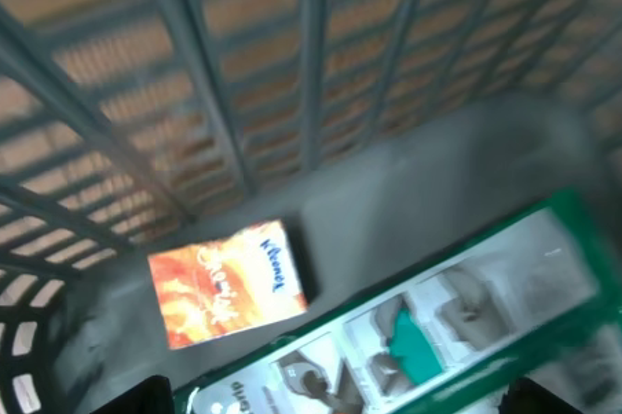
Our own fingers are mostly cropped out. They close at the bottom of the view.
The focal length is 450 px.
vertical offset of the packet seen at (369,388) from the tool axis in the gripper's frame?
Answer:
down: 0.115 meters
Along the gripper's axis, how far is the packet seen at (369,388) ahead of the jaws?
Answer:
~0.122 meters
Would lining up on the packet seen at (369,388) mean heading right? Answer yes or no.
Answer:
yes
